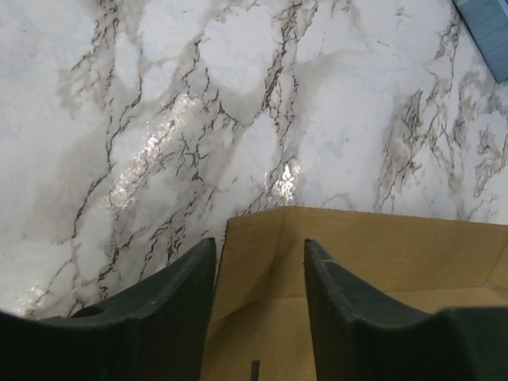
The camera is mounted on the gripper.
Is the gripper positioned left of the cardboard located at (x=433, y=264)? Format: JSON -> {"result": true}
Relative to the photo, should the cardboard located at (x=433, y=264) be pushed down or up so it arrives at the box located at (x=499, y=22)? Format: JSON -> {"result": "up"}
Horizontally, does moving the gripper right lead toward the box located at (x=499, y=22)? Format: JSON -> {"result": true}
Can you tell me whether moving the gripper 4 centimeters forward would bring its fingertips beyond the cardboard located at (x=433, y=264)? Format: JSON -> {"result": true}
